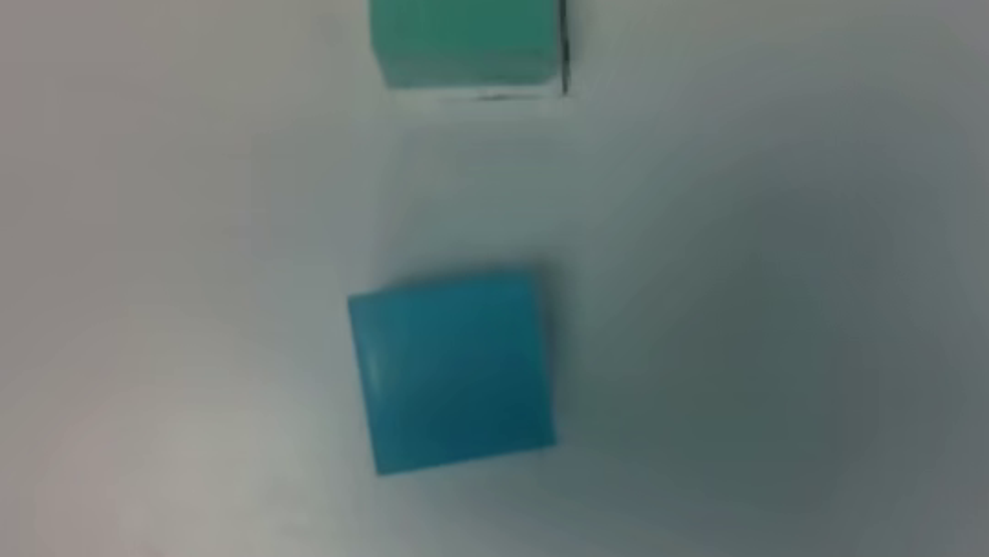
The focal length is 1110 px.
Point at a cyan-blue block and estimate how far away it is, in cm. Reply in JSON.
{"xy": [453, 371], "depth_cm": 24.6}
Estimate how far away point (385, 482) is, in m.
0.28
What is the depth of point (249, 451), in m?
0.28
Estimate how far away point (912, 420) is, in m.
0.30
